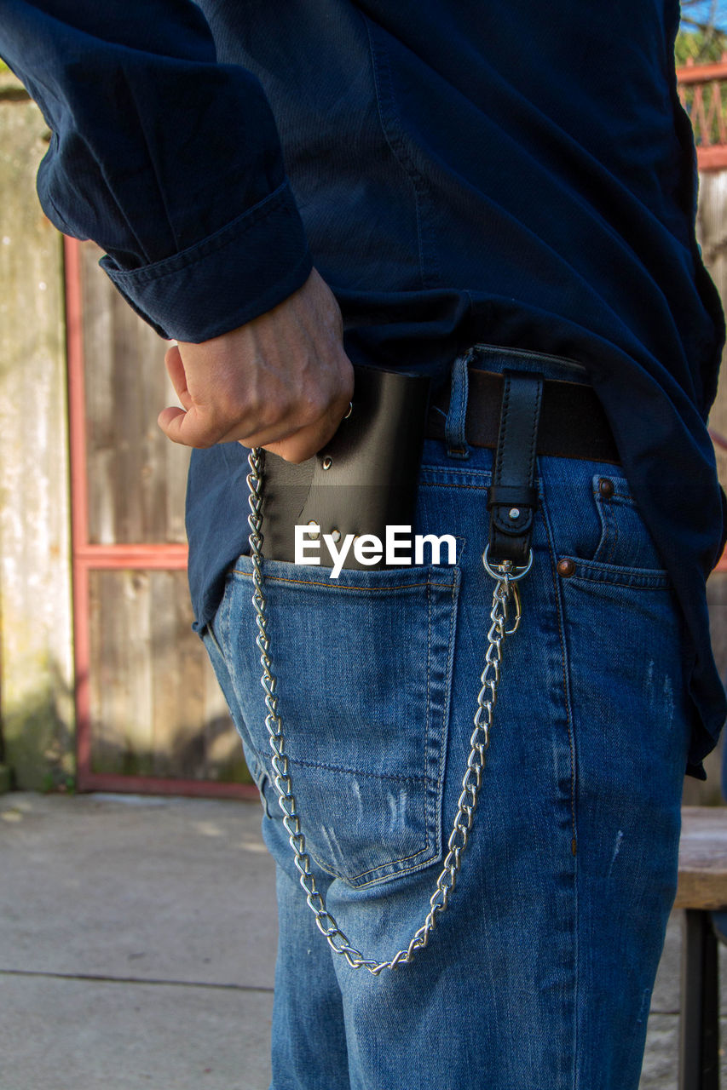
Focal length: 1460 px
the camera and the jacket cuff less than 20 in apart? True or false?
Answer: False.
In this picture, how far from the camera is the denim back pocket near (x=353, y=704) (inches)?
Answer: About 29.2 in.
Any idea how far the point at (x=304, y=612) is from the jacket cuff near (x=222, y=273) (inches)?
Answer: About 7.0 in.
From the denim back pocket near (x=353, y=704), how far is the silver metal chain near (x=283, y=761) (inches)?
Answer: About 2.2 in.
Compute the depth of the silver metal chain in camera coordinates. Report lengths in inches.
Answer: About 30.1 in.
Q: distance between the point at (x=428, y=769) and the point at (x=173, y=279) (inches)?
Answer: About 10.8 in.
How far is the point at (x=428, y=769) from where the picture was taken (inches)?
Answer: About 28.9 in.
